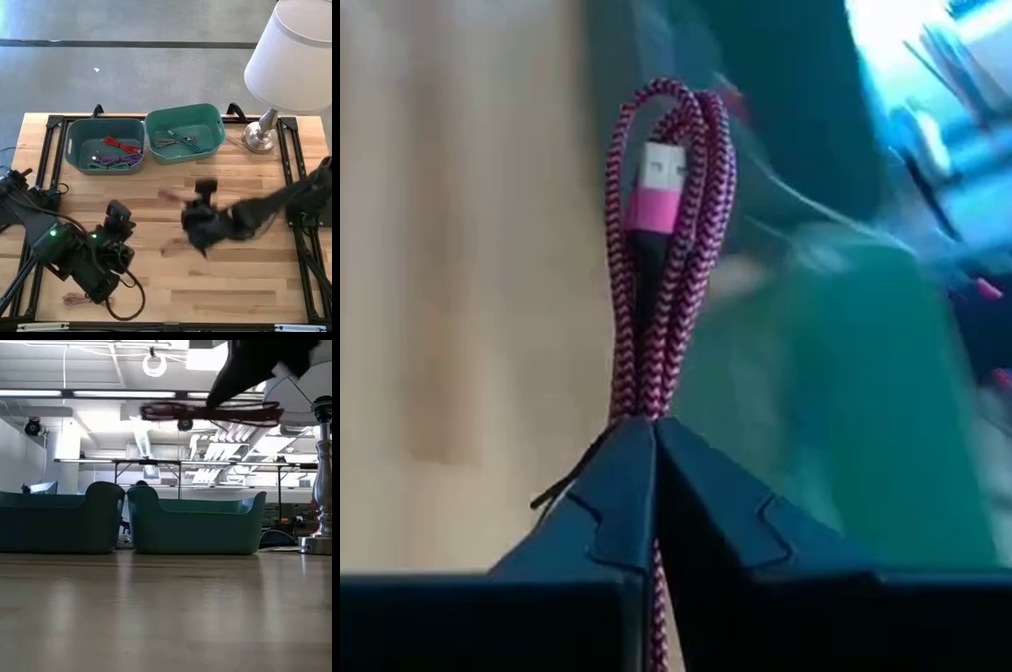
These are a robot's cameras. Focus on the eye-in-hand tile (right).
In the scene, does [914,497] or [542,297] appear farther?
[914,497]

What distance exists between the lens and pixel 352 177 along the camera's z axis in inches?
10.55

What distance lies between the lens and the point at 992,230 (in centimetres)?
311.8

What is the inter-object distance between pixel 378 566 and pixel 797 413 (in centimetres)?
34.4

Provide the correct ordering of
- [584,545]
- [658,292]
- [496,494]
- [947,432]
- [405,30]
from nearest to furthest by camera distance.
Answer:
[584,545] < [658,292] < [496,494] < [405,30] < [947,432]

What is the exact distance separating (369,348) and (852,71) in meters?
0.400

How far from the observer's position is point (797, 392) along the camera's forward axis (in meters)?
0.497

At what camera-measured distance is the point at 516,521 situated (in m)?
0.292

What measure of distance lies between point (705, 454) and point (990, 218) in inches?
135.92

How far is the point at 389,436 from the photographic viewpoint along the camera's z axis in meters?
0.253

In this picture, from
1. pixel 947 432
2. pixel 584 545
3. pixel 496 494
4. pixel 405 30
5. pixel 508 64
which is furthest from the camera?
pixel 947 432

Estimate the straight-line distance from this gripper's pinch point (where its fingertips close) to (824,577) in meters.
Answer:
0.055

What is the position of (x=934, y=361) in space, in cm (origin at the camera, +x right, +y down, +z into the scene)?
(17.9, 1.8, 44.9)

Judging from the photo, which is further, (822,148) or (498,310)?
(822,148)

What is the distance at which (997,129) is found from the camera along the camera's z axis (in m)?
3.170

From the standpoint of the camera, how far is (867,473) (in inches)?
18.91

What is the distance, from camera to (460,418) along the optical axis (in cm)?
28.2

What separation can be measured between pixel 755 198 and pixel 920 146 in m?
3.410

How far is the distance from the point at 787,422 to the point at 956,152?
325.5 cm

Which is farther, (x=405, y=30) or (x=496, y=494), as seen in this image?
(x=405, y=30)

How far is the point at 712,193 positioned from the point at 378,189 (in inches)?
8.65

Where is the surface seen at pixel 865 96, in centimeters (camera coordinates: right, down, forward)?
(13.7, -17.6, 46.4)

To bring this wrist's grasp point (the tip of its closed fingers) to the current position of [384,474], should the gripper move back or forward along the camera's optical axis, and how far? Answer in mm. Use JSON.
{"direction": "forward", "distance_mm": 138}

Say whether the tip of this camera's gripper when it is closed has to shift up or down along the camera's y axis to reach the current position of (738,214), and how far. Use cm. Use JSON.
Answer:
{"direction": "up", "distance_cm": 8.7}

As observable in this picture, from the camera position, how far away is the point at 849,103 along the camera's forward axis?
47.0cm

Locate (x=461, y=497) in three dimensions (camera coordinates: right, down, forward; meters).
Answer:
(-0.100, 0.076, 0.272)

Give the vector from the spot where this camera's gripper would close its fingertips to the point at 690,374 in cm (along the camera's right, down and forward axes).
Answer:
(1.1, 0.4, 26.3)
